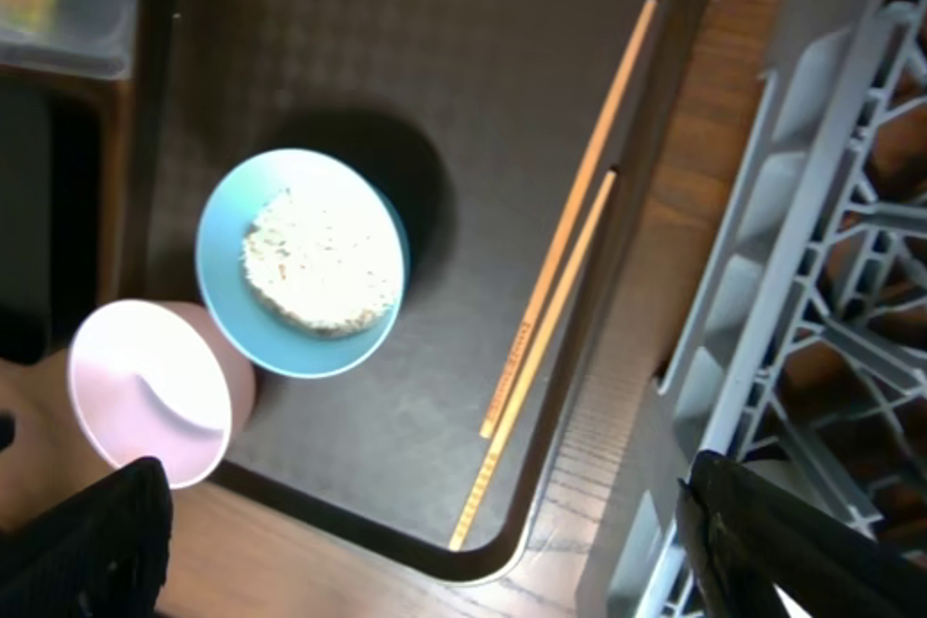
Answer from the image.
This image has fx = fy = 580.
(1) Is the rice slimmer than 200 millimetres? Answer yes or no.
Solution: yes
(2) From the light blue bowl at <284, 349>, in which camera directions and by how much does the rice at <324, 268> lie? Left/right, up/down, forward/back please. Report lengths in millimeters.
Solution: right: 23, up: 46, back: 0
